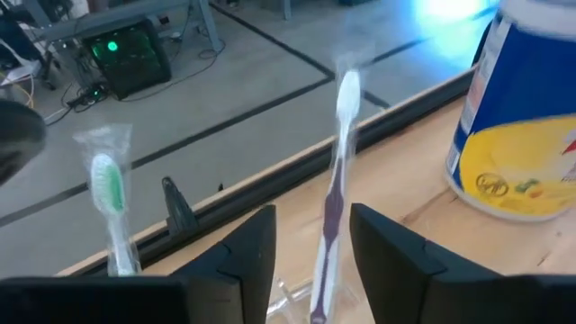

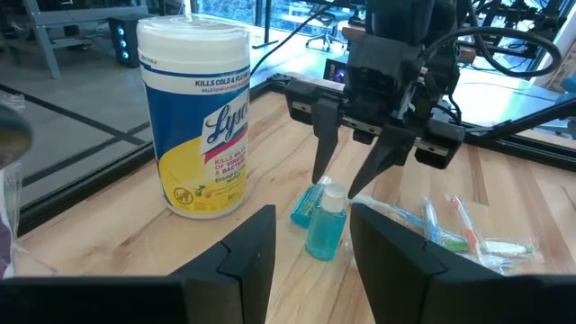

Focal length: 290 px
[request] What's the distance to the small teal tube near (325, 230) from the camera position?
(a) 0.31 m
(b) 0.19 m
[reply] a
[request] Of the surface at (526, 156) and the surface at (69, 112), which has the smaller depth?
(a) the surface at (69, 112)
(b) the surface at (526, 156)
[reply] b
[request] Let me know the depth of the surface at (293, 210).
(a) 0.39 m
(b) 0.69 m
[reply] a
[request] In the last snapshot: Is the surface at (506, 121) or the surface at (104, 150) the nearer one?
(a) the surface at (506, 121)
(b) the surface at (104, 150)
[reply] a
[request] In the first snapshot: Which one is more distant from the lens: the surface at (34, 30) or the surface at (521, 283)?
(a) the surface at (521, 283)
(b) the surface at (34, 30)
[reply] b
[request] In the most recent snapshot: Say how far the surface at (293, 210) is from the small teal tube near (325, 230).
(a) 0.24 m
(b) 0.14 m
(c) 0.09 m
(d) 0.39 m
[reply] c
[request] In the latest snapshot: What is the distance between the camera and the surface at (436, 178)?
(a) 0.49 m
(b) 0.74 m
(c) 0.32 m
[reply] a
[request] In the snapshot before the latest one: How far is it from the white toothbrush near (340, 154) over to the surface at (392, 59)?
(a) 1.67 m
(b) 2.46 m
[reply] b
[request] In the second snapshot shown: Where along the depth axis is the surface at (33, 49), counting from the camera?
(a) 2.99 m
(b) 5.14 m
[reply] a
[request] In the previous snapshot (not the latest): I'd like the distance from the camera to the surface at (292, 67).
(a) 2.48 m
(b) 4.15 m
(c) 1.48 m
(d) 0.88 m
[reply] a
